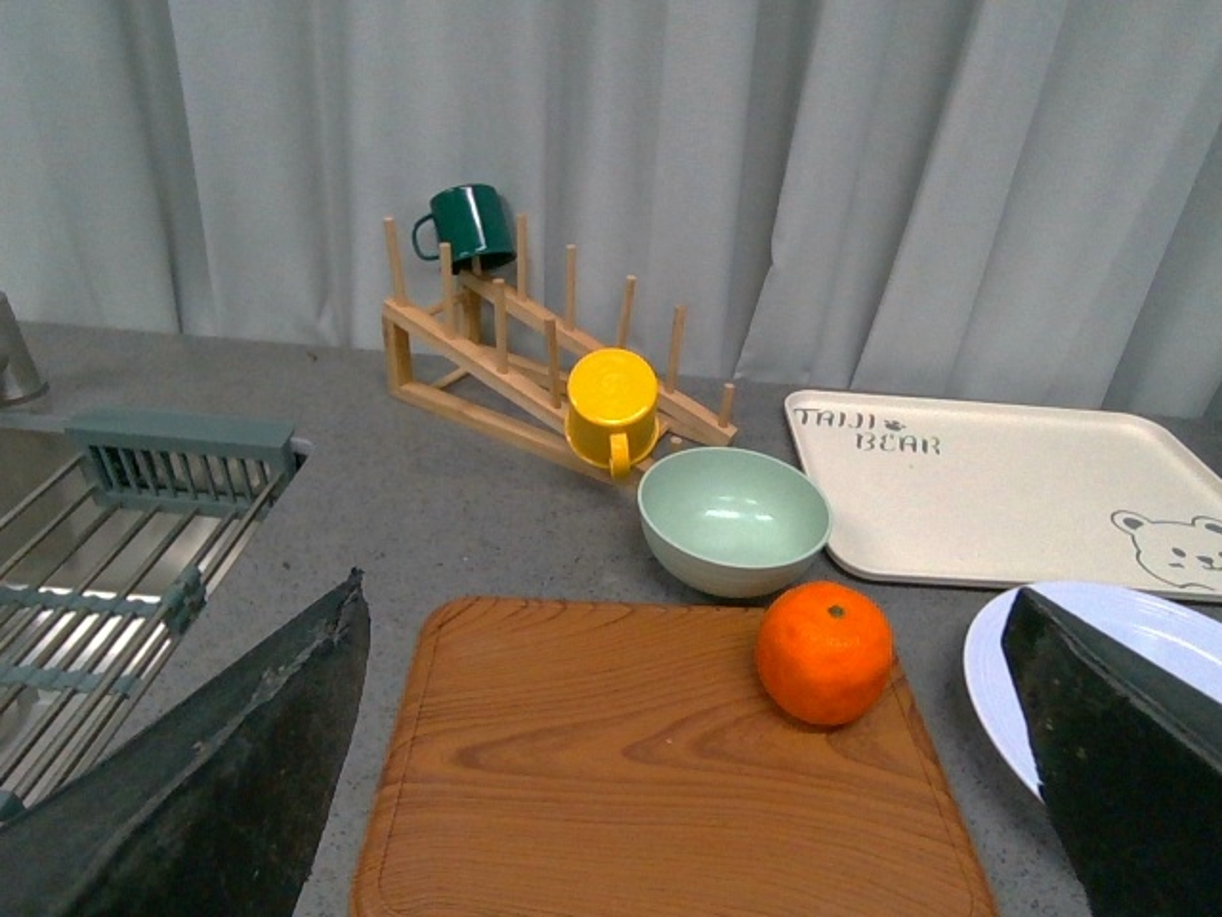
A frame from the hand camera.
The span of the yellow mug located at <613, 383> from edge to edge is 66 mm.
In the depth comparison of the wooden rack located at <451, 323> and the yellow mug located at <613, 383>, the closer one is the yellow mug.
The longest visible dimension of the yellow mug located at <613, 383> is 95 mm.
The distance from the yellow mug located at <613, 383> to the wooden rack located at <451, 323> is 204 mm.
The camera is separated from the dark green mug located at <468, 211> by 703 mm.
